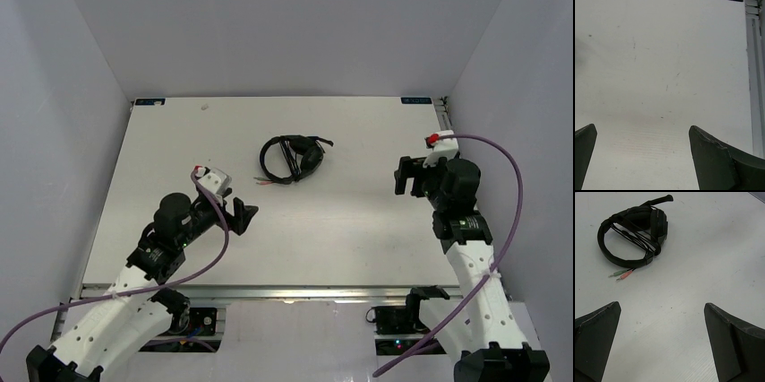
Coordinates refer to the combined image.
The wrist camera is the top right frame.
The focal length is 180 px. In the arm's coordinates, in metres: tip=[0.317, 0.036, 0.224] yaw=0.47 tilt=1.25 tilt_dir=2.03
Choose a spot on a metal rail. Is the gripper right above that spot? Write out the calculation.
Metal rail: at (757, 85)
Going straight down, the gripper lands at: (643, 155)
Gap right in the image ≈ 0.268 m
Gap up in the image ≈ 0.166 m
Image right, in the arm's axes = (cos(yaw), sin(yaw)) = (cos(0.47), sin(0.47)) = (0.892, 0.453)
Image up, in the arm's axes = (-sin(yaw), cos(yaw)) = (-0.453, 0.892)
Move = gap right × image right + gap up × image up = 0.268 × (0.892, 0.453) + 0.166 × (-0.453, 0.892) = (0.164, 0.269) m
Target = tip + move = (0.317, 0.036) + (0.164, 0.269) = (0.481, 0.305) m
Length of the move = √(0.164² + 0.269²) = 0.315 m
Lined up (within 0.02 m)? 0.315 ≥ 0.02, so no
